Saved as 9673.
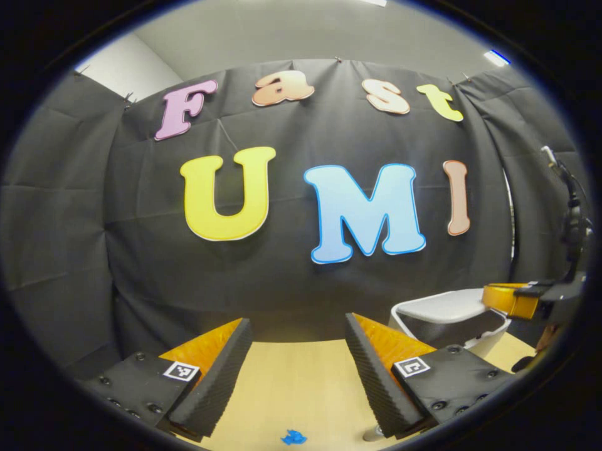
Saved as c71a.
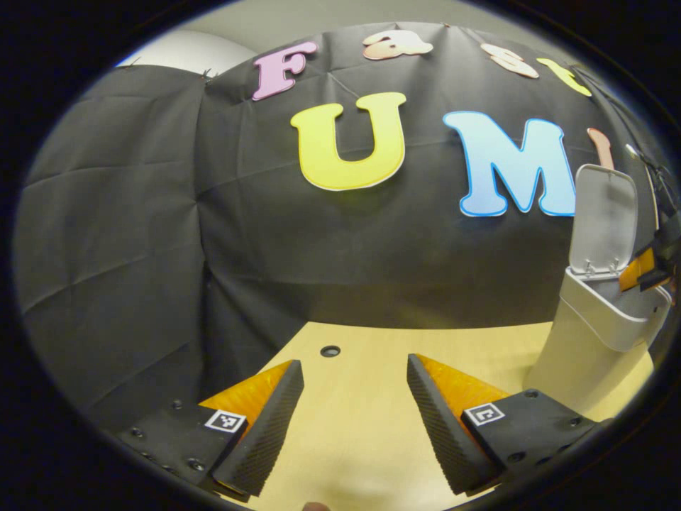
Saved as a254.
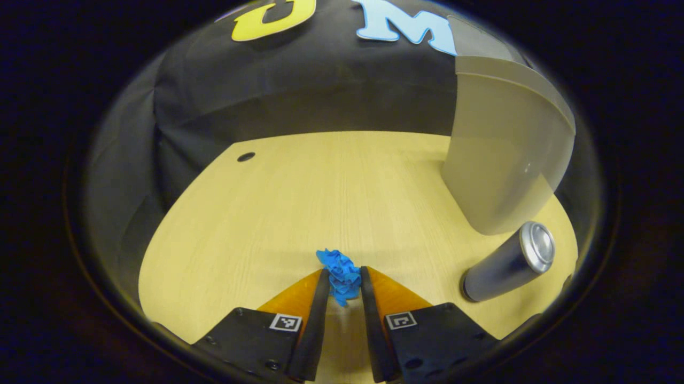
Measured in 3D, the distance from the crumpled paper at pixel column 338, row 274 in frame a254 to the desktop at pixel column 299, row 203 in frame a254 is 6.2 in.
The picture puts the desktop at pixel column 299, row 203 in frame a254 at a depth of 10.3 in.
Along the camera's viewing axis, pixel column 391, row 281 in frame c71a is 23.8 in out.
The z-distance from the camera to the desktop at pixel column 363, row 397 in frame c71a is 15.6 in.
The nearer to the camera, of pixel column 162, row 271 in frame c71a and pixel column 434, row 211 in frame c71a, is pixel column 434, row 211 in frame c71a.
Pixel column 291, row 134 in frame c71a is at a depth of 23.8 in.
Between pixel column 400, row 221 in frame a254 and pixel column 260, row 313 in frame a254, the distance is 8.2 in.
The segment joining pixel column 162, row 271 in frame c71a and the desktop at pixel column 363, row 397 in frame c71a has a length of 30.4 in.
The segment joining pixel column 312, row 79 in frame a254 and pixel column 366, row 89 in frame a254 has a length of 6.5 in.
